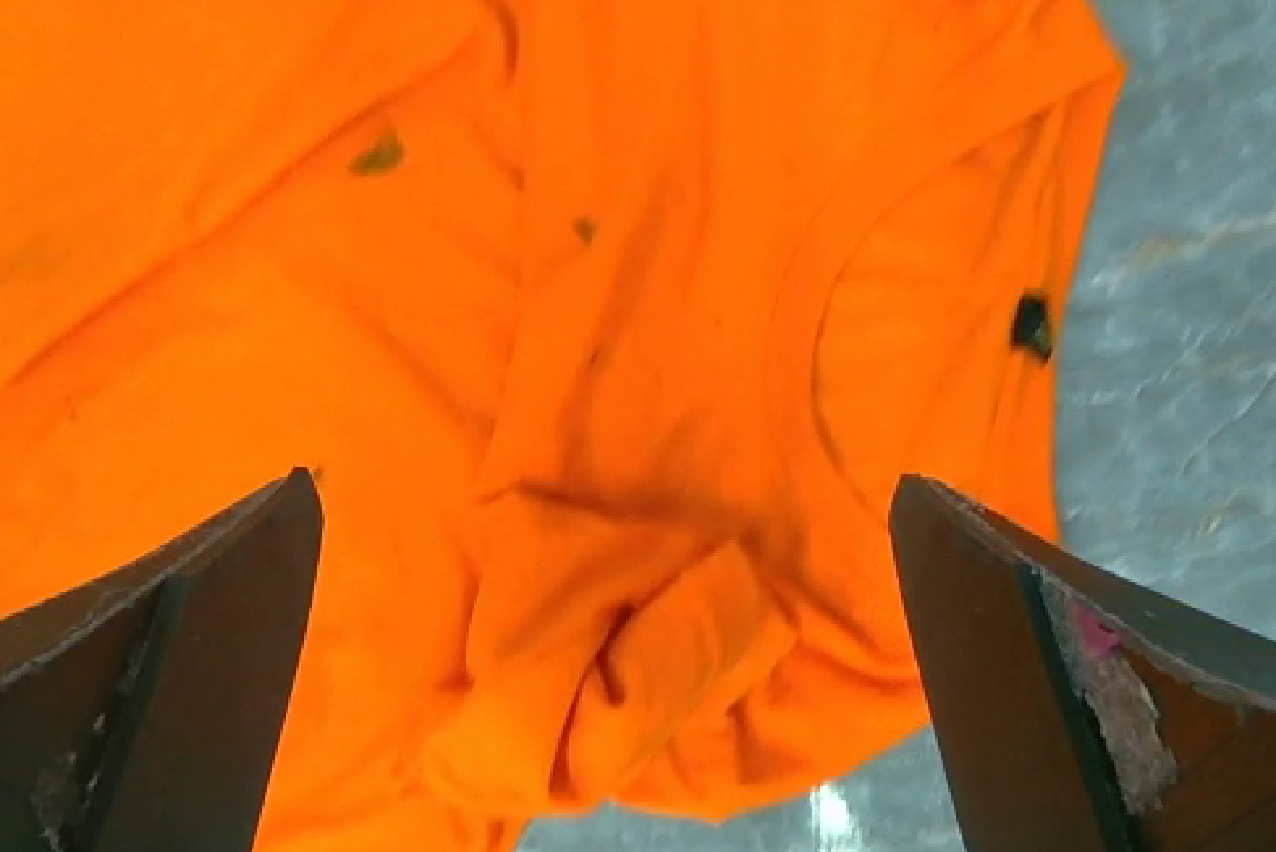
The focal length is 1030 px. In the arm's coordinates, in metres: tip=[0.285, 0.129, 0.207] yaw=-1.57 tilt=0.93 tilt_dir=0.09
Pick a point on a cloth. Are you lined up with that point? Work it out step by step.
Cloth: pixel (554, 135)
Where the gripper would land if lowered vertically: (680, 454)
Error right in the image ≈ -0.041 m
Error up in the image ≈ 0.108 m
Image right, in the arm's axes = (cos(yaw), sin(yaw)) = (cos(-1.57), sin(-1.57)) = (0.001, -1.000)
Image up, in the arm's axes = (-sin(yaw), cos(yaw)) = (1.000, 0.001)
Move = error right * image right + error up * image up = -0.041 * (0.001, -1.000) + 0.108 * (1.000, 0.001) = (0.108, 0.041) m
New position = tip + move = (0.285, 0.129) + (0.108, 0.041) = (0.393, 0.170) m
Distance to move = sqrt(0.108^2 + 0.041^2) = 0.116 m
Lined up (within 0.02 m)? 0.116 >= 0.02, so no
